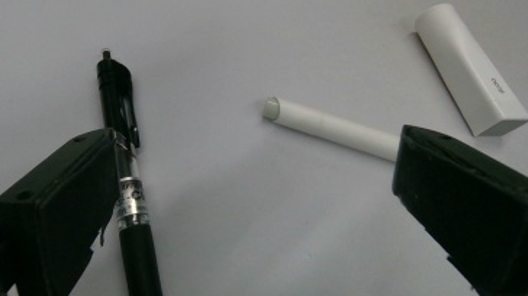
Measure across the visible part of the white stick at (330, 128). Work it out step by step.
Actual span ≈ 1.3 cm
Opposite edges: (327, 140), (335, 116)
Apparent span = √((335 − 327)² + (140 − 116)²) = 25 px
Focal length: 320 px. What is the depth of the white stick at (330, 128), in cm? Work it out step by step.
Depth = focal length × actual span / apparent span = 320 × 1.3 / 25 = 16.6 cm
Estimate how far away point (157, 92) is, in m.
0.165
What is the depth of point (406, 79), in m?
0.196
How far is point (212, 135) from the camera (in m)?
0.155
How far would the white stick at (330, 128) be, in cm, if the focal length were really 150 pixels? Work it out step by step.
Depth = focal length × actual span / apparent span = 150 × 1.3 / 25 = 7.8 cm
